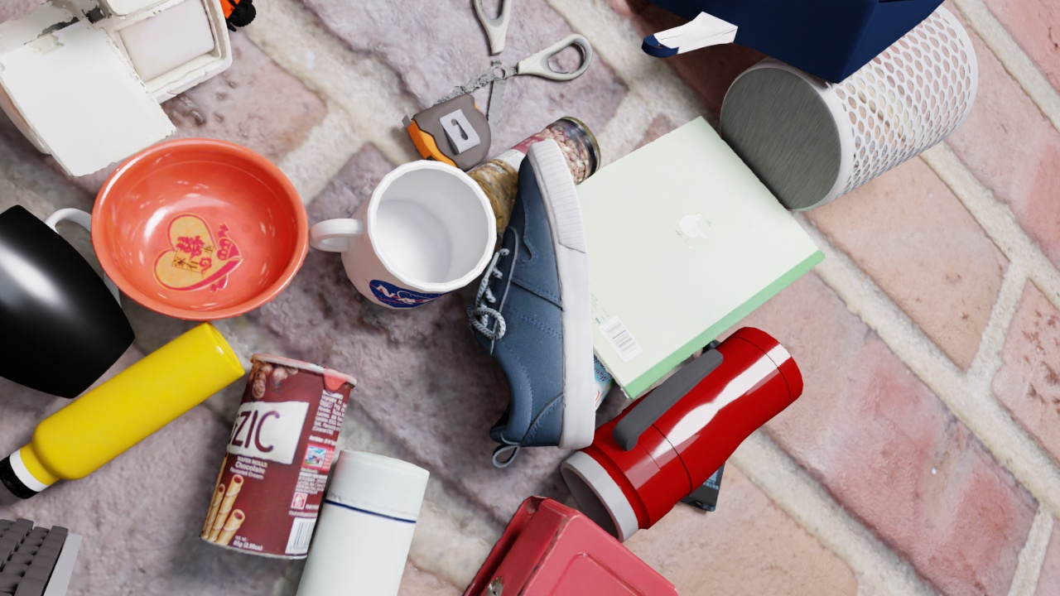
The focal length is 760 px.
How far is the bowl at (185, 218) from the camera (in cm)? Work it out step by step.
Opposite edges: (90, 229), (307, 229)
Physical span across the view ~ 14.6 cm
Span in pixels = 307 - 90 = 217 px
Distance = focal length * physical span / span in pixels = 760 * 14.6 / 217 = 51.1 cm
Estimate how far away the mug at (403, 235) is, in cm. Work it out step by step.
Opposite edges: (351, 282), (482, 191)
Physical span across the view ~ 11.5 cm
Span in pixels = sqrt((482 - 351)**2 + (282 - 191)**2) = 160 px
Distance = focal length * physical span / span in pixels = 760 * 11.5 / 160 = 54.6 cm
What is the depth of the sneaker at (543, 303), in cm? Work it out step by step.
Opposite edges: (530, 144), (551, 446)
Physical span across the view ~ 22.3 cm
Span in pixels = sqrt((551 - 530)**2 + (446 - 144)**2) = 303 px
Distance = focal length * physical span / span in pixels = 760 * 22.3 / 303 = 55.9 cm
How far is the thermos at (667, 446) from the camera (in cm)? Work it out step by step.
Opposite edges: (581, 512), (781, 344)
Physical span across the view ~ 21.0 cm
Span in pixels = sqrt((781 - 581)**2 + (512 - 344)**2) = 261 px
Distance = focal length * physical span / span in pixels = 760 * 21.0 / 261 = 61.1 cm
